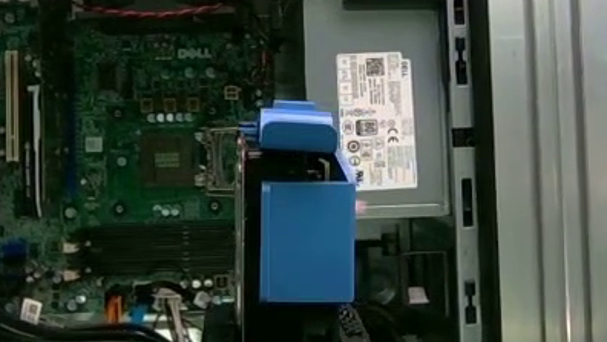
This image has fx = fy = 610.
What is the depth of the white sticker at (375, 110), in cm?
34.3
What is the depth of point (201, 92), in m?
0.480
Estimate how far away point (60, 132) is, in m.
0.438
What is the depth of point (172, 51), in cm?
48.1
